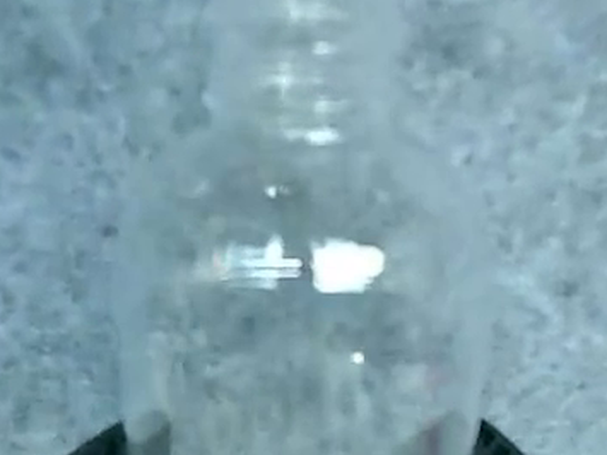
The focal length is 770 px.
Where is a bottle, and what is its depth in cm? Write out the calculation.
Location: (305, 327)
Edge pixels: (118, 333), (488, 333)
Size in the image = 488 - 118 = 370 px
True size ≈ 5.2 cm
Depth = focal length × true size / size in the image = 770 × 5.2 / 370 = 10.8 cm
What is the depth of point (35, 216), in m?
0.107
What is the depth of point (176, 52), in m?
0.095
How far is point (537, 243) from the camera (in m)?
0.103
